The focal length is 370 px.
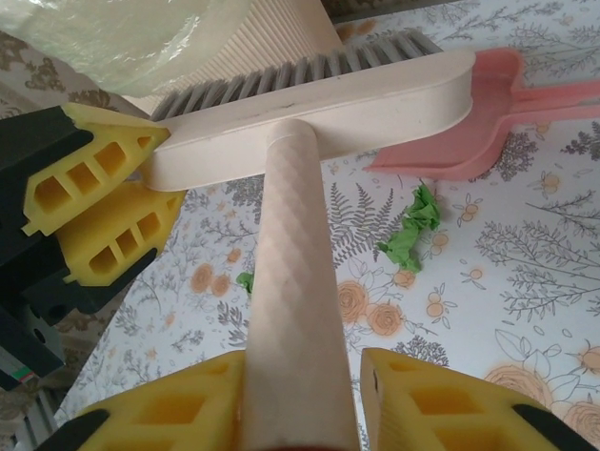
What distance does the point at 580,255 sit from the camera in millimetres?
255

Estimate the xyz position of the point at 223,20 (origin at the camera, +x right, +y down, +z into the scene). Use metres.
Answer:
(-0.062, -0.166, 0.299)

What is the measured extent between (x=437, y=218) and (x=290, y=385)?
0.27 metres

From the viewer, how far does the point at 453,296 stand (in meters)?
0.29

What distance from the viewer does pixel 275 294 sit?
0.09 meters

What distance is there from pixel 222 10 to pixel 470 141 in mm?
244

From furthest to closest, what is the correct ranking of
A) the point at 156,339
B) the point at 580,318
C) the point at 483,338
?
the point at 156,339 > the point at 483,338 > the point at 580,318

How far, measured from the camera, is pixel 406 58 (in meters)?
0.18

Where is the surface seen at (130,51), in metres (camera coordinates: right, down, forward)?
(-0.147, -0.150, 0.319)

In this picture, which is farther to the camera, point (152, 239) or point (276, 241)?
point (152, 239)

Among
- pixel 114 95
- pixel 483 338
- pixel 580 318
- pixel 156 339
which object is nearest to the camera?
pixel 580 318

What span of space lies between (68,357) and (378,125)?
0.65 metres

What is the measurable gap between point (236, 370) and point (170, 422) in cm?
1.7

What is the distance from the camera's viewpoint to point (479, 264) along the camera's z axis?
0.29m

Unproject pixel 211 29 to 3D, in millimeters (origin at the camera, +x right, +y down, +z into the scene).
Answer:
(-72, -160, 302)

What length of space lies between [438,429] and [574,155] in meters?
0.31

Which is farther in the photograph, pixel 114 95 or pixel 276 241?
pixel 114 95

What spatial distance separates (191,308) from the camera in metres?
0.46

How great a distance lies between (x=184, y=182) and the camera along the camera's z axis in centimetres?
16.2

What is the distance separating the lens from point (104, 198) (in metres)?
0.15

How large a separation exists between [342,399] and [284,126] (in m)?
0.10

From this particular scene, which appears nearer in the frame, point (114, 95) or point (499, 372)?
point (499, 372)

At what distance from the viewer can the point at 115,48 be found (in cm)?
31.7
